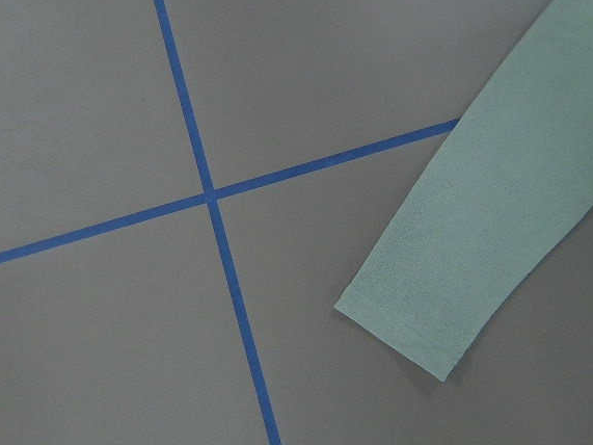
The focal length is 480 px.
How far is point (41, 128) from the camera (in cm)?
47.6
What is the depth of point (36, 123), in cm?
47.7
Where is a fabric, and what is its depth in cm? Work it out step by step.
Position in the image: (555, 127)
Opposite edges: (468, 110), (589, 208)
Size in the image = sqrt((589 - 468)^2 + (208 - 110)^2) = 156 px
True size: about 14.3 cm
Depth = focal length * true size / size in the image = 480 * 14.3 / 156 = 44.0 cm
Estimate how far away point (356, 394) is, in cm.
43.3
